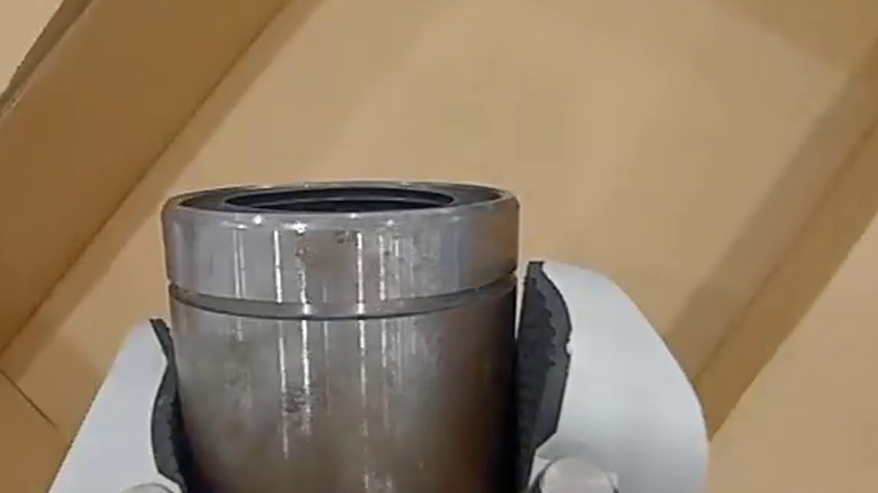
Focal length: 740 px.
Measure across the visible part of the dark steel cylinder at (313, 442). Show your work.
True span ≈ 4.6 cm
Endpoints: (184, 442), (512, 442)
Apparent span = 512 - 184 = 328 px
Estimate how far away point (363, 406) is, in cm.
9.4
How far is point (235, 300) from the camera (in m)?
0.09
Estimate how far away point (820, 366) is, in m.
0.16
